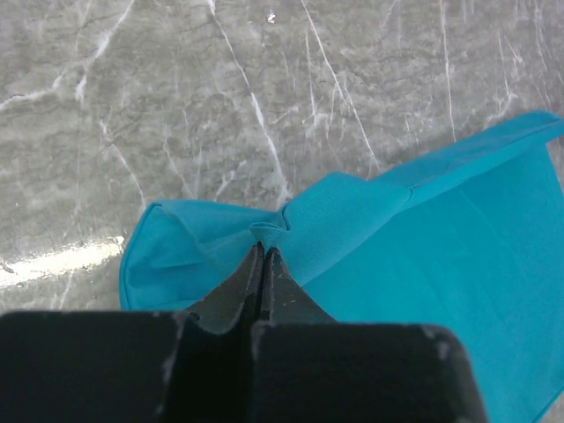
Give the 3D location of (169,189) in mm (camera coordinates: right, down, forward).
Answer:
(-89, -20, 277)

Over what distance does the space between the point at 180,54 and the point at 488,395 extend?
0.48 m

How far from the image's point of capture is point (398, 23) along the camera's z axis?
408 millimetres

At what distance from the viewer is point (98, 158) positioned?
25.9 cm

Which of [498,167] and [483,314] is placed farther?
[498,167]

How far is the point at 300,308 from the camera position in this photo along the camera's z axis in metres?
0.08

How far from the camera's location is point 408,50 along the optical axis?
40.8 centimetres

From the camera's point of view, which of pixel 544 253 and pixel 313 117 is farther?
pixel 544 253

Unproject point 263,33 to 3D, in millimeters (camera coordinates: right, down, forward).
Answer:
(-16, -174, 332)

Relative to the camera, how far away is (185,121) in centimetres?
29.0

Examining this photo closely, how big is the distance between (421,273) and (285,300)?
321 millimetres

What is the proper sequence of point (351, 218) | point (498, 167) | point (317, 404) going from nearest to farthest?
point (317, 404) < point (351, 218) < point (498, 167)

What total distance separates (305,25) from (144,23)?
0.16 metres

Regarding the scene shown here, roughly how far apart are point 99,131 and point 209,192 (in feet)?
0.31

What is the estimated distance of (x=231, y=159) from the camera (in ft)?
0.99

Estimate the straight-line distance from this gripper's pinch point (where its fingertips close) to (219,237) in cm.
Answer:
9.8

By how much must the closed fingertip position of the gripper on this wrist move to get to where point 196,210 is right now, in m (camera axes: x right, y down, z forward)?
(-0.058, -0.020, 0.110)

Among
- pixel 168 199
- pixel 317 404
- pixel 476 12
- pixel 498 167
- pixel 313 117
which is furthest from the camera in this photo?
pixel 476 12

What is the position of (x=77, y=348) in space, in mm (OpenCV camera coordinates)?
(-19, 13, 32)

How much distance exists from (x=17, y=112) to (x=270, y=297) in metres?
0.26

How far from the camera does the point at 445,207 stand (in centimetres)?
39.5

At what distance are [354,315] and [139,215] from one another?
21.3cm

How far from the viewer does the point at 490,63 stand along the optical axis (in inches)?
18.53

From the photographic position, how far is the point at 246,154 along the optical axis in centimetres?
30.8

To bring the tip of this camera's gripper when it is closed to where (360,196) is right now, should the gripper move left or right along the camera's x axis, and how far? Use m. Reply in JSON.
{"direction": "right", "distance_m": 0.065}

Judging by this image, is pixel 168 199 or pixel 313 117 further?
pixel 313 117

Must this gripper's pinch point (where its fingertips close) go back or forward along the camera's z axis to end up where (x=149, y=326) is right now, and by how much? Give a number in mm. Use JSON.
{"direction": "back", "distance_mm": 116}
